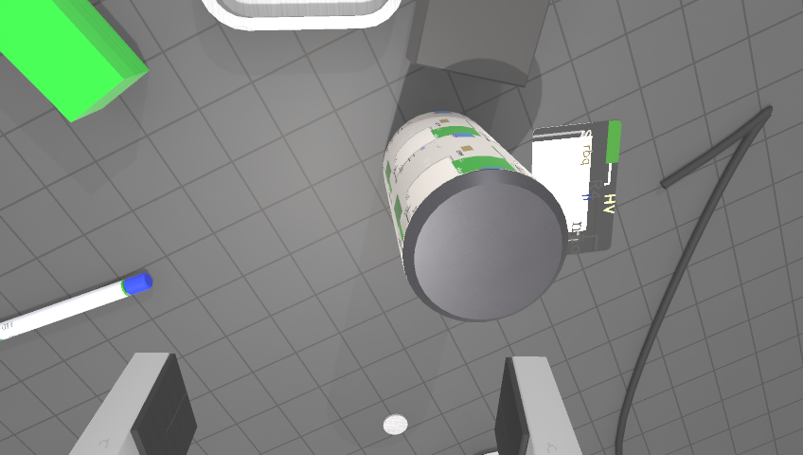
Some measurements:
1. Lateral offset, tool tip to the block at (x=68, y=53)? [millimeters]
About 142 millimeters left.
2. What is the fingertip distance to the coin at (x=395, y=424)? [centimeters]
About 31.5 centimeters.
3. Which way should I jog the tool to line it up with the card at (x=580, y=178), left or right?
My answer: right.
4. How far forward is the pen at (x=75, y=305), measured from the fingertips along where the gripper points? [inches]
I'd say 7.0 inches.
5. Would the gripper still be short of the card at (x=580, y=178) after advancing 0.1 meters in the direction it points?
Yes.
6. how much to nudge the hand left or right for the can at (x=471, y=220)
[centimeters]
Something like 3.6 centimeters right.
